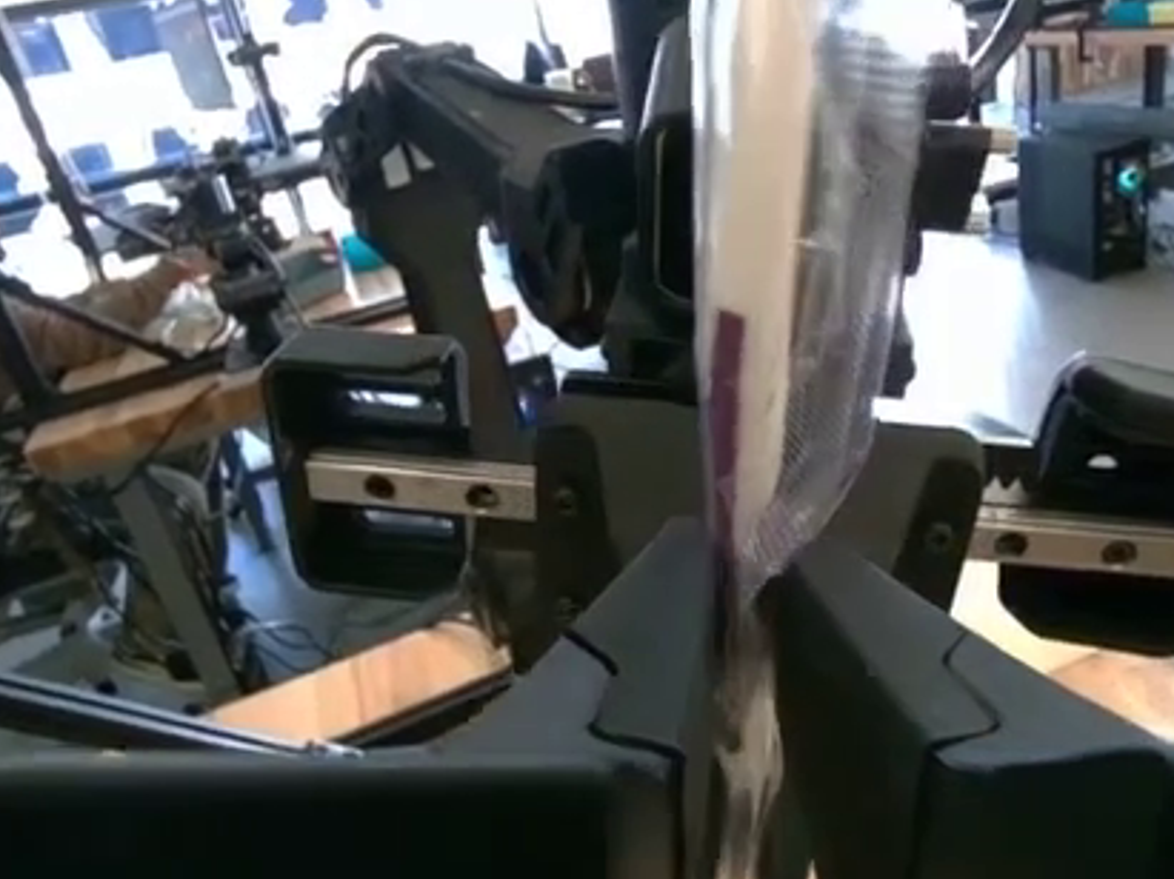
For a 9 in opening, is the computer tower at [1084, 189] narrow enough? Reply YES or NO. NO.
